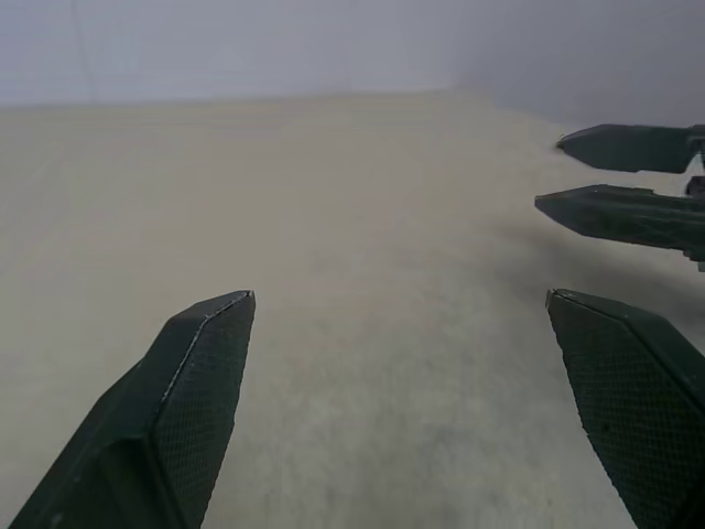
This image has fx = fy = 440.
What's the z-distance of the point at x=658, y=130 from the camera?
=> approximately 204 millimetres
how far away is the point at x=325, y=290 from the camera in this shot
=> approximately 238 millimetres
Out of the point at x=662, y=353 and the point at x=534, y=498, which is closer in?
=> the point at x=662, y=353
Does the point at x=367, y=308 lie beyond 90 millimetres of the camera?
=> yes
How far is the point at x=534, y=498 from the point at x=635, y=313?
=> approximately 95 millimetres
How far away from the viewer does the point at x=664, y=446 sit?
=> approximately 64 millimetres
